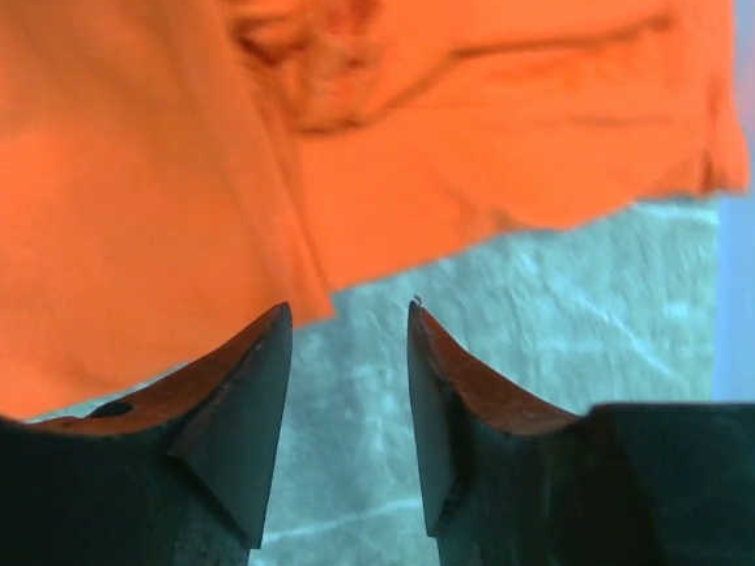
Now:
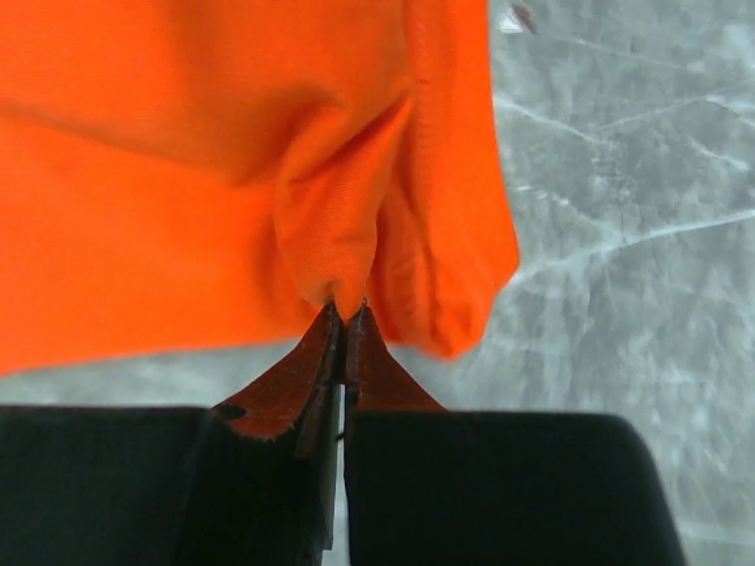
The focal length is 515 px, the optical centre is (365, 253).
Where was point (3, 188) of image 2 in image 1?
out of view
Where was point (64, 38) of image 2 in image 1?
out of view
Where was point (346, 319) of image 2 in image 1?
on the gripper
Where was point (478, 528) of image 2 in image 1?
on the gripper
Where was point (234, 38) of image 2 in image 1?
out of view
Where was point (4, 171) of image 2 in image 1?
out of view
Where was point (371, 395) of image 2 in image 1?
on the gripper
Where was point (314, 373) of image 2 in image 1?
on the gripper
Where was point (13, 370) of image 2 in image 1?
out of view
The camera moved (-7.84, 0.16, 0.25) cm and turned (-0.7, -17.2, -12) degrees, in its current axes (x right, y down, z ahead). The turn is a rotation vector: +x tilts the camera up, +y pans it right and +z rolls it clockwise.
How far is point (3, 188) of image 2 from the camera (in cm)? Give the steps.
Match in image 1: out of view, so can't triangulate
Estimated depth ≈ 17.7 cm
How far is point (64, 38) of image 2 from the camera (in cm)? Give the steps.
Match in image 1: out of view, so can't triangulate
Estimated depth ≈ 16.2 cm
